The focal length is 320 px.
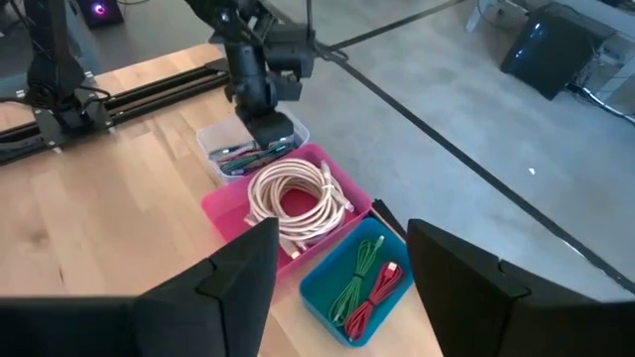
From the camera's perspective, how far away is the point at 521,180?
6.208 feet

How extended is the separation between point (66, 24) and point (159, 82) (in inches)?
10.88

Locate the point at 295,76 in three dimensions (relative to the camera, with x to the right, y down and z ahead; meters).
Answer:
(-0.035, -0.166, 0.537)

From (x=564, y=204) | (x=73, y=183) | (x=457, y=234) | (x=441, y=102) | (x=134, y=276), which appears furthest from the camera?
(x=441, y=102)

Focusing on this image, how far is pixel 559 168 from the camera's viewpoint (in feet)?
6.52

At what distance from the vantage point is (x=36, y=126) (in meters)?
0.67

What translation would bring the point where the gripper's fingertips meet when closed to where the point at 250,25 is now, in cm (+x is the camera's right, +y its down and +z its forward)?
(-10.1, -22.7, 33.4)

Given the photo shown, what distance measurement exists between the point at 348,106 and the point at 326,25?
1.04 metres

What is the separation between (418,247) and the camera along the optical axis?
3.84 inches

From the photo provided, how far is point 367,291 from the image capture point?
549 millimetres

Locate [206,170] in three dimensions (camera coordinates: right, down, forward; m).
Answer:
(-0.227, -0.014, 0.671)

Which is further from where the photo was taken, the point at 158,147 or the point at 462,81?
the point at 462,81

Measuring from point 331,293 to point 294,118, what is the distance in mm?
364

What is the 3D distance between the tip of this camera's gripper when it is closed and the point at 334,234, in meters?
0.44

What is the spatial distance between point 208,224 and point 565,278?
1735mm

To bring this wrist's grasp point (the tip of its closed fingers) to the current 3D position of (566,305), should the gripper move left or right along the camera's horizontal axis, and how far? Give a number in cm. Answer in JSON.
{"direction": "right", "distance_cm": 3.1}

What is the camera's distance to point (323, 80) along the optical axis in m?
2.27

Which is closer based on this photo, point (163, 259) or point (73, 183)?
point (163, 259)

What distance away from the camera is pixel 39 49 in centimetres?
53.3

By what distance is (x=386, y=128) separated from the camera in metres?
2.03

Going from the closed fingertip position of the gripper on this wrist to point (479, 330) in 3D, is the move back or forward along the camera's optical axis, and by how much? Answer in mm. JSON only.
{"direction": "back", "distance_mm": 40}

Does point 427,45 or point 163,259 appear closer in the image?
point 163,259

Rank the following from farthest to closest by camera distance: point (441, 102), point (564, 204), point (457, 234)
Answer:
1. point (441, 102)
2. point (564, 204)
3. point (457, 234)

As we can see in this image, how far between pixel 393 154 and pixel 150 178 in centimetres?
149.6

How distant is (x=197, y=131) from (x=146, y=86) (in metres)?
0.19

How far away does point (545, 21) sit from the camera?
2240 mm

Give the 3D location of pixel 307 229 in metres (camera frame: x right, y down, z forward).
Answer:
(-0.015, 0.084, 0.515)
